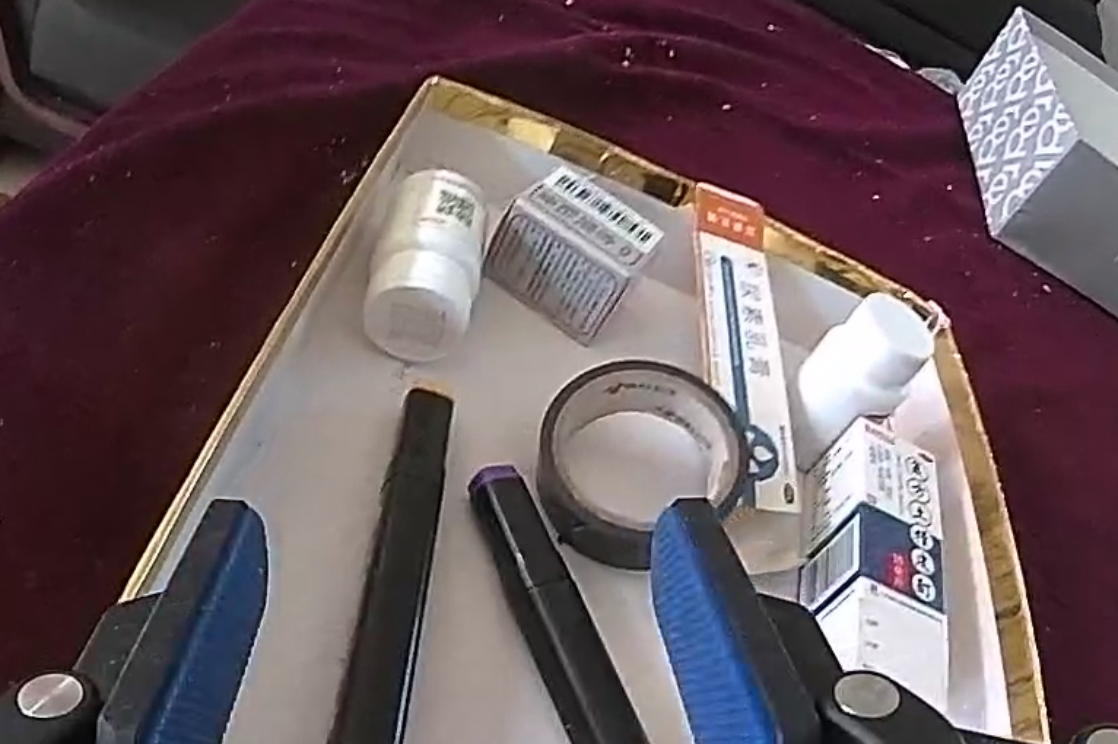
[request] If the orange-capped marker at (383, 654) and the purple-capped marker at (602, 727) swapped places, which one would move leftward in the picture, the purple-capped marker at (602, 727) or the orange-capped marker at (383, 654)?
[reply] The purple-capped marker
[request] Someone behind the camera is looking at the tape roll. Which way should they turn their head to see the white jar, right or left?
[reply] Left
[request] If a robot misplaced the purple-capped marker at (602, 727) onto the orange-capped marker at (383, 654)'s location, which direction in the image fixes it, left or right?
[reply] Right
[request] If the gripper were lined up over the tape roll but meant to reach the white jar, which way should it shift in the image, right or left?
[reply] Left
